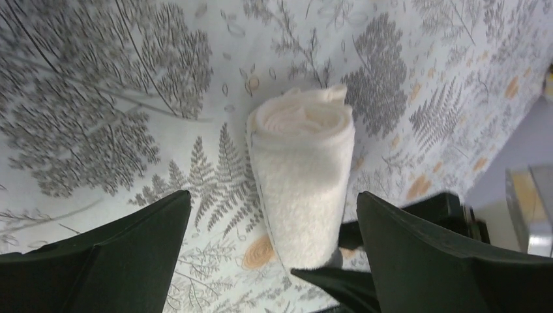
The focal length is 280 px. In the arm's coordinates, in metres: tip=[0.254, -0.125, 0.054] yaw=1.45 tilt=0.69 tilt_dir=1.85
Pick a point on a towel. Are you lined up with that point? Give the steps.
Towel: at (312, 167)
Going straight down, the gripper lands at: (226, 153)
Error right in the picture ≈ 0.027 m
Error up in the picture ≈ 0.006 m (as if seen from straight overhead; perspective puts the point's pixel below the landing spot)
Picture right, in the arm's axes = (cos(yaw), sin(yaw)) = (cos(1.45), sin(1.45)) = (0.121, 0.993)
Picture up, in the arm's axes = (-sin(yaw), cos(yaw)) = (-0.993, 0.121)
Move = error right × picture right + error up × picture up = 0.027 × (0.121, 0.993) + 0.006 × (-0.993, 0.121) = (-0.003, 0.028) m
New position = tip + move = (0.254, -0.125) + (-0.003, 0.028) = (0.251, -0.097) m
Distance to move = √((-0.003)² + 0.028²) = 0.028 m
Lined up (within 0.02 m)? 0.028 ≥ 0.02, so no
